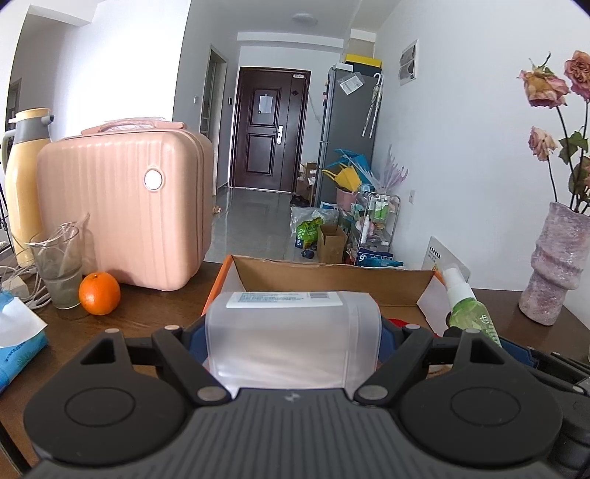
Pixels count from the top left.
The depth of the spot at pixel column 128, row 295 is 0.36m.
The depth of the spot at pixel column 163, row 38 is 1.84m.
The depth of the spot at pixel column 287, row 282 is 0.40m.
